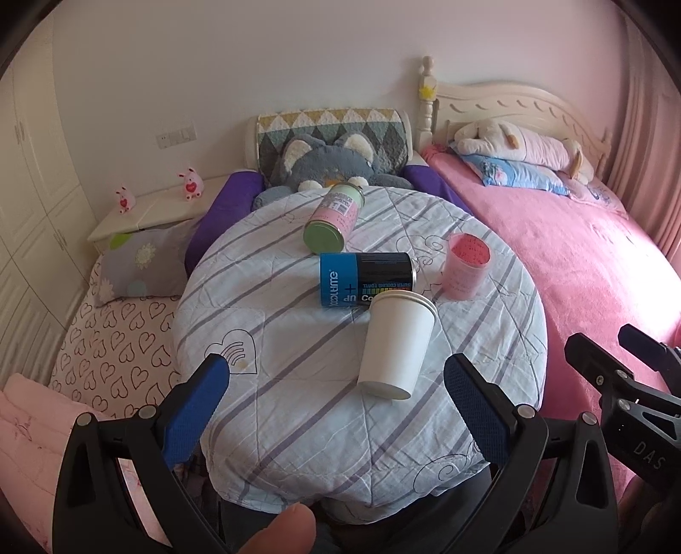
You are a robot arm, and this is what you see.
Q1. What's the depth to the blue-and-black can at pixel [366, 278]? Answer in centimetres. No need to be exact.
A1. 29 cm

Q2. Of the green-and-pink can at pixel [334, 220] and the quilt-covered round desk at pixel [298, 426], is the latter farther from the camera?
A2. no

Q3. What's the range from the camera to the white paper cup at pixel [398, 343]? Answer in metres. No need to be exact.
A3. 0.23 m

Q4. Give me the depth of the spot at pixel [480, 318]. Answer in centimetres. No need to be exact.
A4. 30 cm

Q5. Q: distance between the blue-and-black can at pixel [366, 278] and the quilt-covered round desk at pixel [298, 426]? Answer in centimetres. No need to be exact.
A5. 17 cm

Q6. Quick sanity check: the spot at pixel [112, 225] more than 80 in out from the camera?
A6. no

